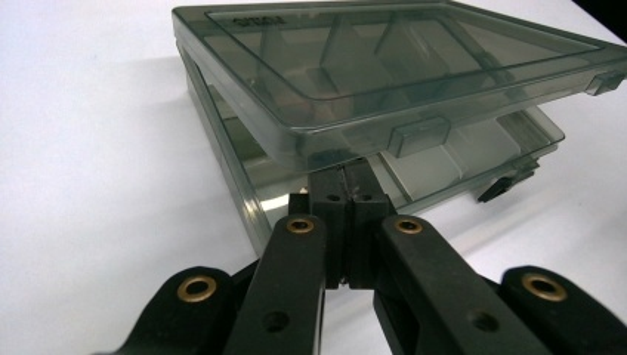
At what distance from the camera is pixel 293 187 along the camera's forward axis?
175mm

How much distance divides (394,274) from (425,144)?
0.051m

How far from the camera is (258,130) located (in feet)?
0.299

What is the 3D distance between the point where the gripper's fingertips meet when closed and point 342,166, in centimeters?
1.3

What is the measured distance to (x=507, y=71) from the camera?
0.440 feet

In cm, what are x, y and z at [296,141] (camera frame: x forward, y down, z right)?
(8.2, -0.9, -0.4)

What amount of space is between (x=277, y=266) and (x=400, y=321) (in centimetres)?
3.2

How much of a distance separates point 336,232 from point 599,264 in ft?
0.717

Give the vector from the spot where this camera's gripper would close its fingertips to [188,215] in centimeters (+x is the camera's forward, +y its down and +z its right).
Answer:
(4.3, 1.6, -7.0)

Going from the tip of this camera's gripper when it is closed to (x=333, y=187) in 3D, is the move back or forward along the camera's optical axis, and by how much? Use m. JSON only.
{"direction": "back", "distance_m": 0.022}

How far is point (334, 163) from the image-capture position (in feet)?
0.309

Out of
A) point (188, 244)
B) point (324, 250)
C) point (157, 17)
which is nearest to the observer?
point (324, 250)

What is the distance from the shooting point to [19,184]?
0.466 feet

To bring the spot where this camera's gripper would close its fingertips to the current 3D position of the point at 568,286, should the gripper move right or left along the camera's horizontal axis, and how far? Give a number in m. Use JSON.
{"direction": "right", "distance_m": 0.038}

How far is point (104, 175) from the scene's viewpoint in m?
0.154

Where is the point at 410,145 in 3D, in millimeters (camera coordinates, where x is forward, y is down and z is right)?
(100, -10, 30)

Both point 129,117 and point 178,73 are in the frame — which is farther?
point 178,73

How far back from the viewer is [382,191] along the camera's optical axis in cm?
8.7

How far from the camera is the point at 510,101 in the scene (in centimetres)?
12.7

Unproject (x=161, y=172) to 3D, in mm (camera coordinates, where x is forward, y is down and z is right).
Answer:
(162, -3, -77)

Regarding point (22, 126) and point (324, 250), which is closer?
point (324, 250)

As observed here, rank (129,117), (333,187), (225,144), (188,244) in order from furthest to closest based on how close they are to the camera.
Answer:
1. (129,117)
2. (188,244)
3. (225,144)
4. (333,187)

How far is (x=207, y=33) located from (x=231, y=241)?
0.096 m

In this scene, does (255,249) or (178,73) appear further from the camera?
(178,73)

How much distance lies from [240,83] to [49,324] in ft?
0.377

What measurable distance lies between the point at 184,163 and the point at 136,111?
0.141 ft

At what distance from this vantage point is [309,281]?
0.193 feet
